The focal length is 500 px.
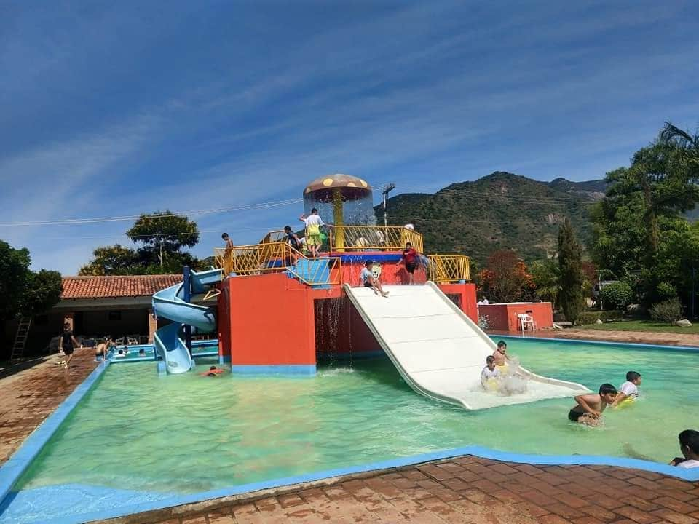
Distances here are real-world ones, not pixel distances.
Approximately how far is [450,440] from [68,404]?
7.60m

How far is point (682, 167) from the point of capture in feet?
66.5

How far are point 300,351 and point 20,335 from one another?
18.2 metres

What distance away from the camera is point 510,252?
1361 inches

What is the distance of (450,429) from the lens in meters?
7.63

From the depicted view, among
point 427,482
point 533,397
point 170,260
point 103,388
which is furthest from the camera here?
point 170,260

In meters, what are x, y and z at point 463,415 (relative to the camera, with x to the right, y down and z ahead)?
(1.91, 2.57, 8.31)

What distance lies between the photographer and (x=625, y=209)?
114 ft

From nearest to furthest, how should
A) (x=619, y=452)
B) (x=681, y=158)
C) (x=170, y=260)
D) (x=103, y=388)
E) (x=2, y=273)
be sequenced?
(x=619, y=452), (x=103, y=388), (x=2, y=273), (x=681, y=158), (x=170, y=260)

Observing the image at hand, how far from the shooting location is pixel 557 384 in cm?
977

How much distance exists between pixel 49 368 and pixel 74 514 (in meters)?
13.5

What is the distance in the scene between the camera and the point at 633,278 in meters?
28.0

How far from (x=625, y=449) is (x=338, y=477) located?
389 centimetres

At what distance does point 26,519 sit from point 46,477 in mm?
1441

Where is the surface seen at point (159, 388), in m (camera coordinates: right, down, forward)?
(-5.01, 3.34, 13.09)

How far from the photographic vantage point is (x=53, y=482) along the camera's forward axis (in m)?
6.26

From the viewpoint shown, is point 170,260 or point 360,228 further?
point 170,260

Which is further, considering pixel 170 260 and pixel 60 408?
pixel 170 260

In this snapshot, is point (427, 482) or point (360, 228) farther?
point (360, 228)

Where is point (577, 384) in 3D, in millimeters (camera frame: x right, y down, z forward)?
(4451, 2393, 9656)

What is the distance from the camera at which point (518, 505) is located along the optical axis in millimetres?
4180

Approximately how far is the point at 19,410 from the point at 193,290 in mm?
8542

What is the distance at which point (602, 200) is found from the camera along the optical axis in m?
37.9
